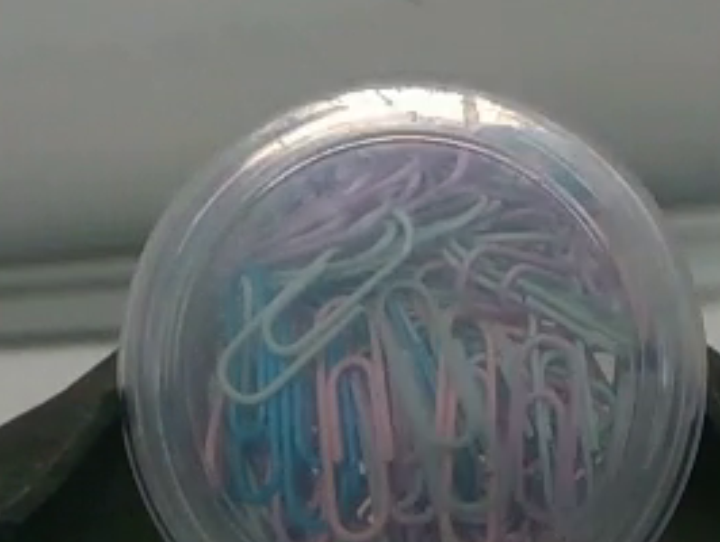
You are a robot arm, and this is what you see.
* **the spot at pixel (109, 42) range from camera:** 17.3 in
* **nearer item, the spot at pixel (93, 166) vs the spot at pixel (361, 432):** the spot at pixel (361, 432)
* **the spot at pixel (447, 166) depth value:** 4.4 in
